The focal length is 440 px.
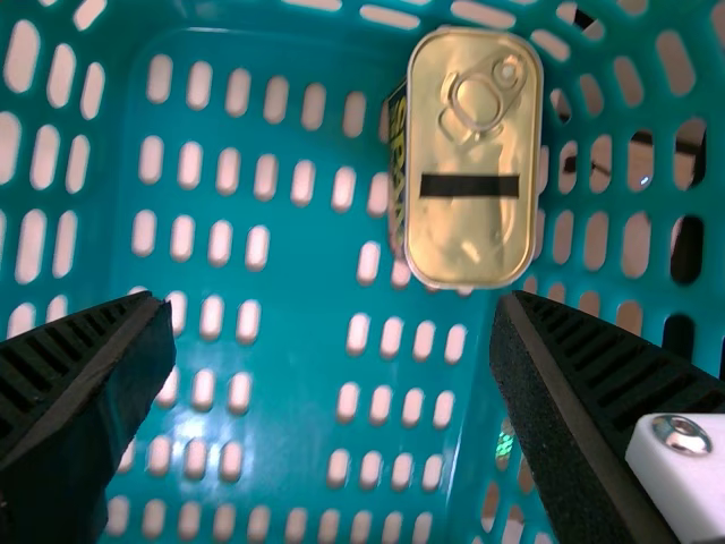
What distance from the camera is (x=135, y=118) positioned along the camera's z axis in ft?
0.66

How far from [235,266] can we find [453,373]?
12.7 centimetres

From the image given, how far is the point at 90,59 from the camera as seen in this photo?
17.8 centimetres

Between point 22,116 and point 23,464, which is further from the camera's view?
point 22,116

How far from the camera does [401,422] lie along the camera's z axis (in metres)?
0.24

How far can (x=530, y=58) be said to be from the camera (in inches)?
6.90

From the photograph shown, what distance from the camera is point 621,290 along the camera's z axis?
0.539ft

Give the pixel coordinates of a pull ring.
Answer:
[454,104]

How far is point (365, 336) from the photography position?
0.23m

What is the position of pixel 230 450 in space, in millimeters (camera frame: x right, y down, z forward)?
(-68, 95, 226)

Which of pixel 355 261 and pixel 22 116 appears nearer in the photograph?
pixel 22 116

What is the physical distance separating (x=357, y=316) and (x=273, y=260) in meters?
0.05

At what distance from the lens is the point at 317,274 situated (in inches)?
8.71

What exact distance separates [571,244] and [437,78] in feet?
0.29

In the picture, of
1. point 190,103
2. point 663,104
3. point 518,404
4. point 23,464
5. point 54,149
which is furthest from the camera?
point 190,103

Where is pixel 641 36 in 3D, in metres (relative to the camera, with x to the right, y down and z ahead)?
(0.092, -0.075, 0.144)

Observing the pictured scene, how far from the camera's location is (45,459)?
6.5 centimetres

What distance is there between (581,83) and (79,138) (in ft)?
0.69
